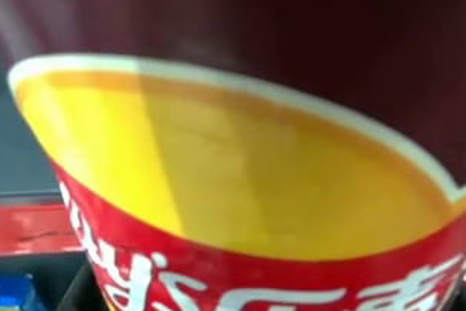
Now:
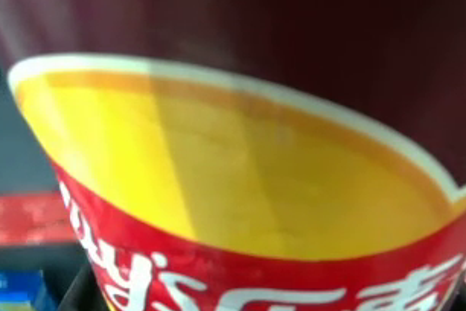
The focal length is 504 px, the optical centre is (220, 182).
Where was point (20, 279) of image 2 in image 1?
[9, 283]
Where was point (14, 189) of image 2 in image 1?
[3, 200]
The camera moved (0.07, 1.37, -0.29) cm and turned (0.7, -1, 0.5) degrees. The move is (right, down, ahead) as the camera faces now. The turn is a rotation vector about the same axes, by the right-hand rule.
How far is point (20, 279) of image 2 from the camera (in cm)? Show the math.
Same point in image 1: (9, 283)
Lens distortion: small
Without the rotation = (9, 283) rotated by (-0.7, 1, -0.5) degrees = (20, 290)
Shift in y = 290 - 279 = 11 px
Pixels from centre = 290 - 182 = 108 px
Depth = (focal length · move down - pixels from centre · move ahead) / shift = (504 · 1.37 - 108 · (-0.29)) / 11 = (690.48 - (-31.32)) / 11 = 721.8 / 11 = 65.6 cm
